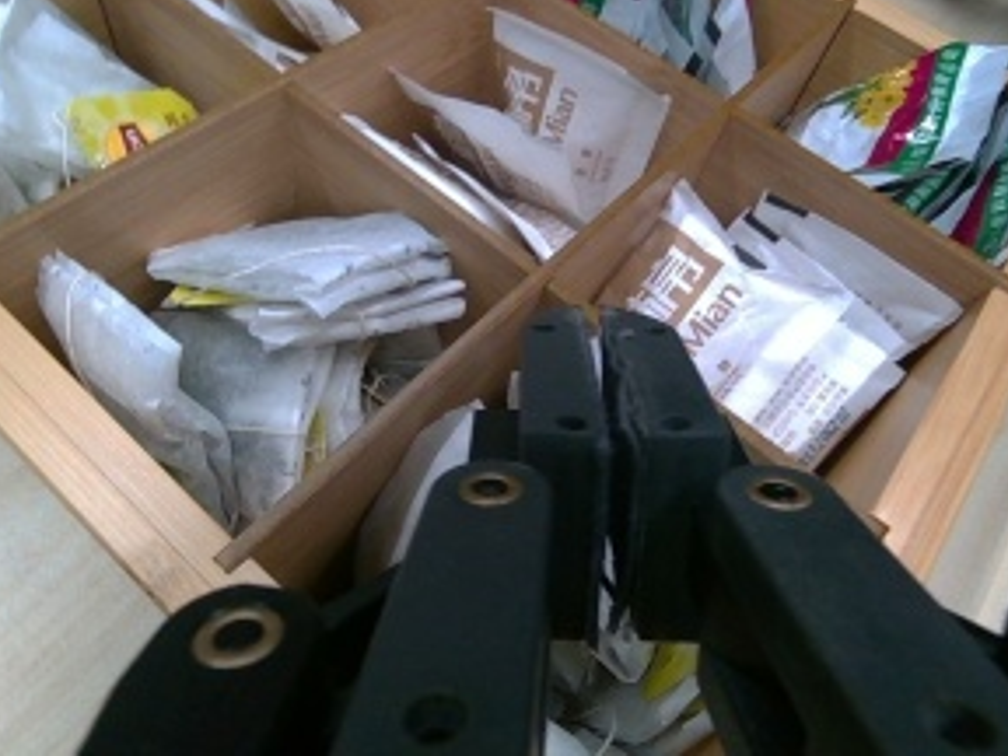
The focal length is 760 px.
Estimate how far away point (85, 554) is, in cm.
17.2
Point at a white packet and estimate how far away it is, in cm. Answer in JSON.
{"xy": [124, 358], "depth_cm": 12.0}
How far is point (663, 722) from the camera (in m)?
0.109
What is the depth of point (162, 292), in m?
0.160
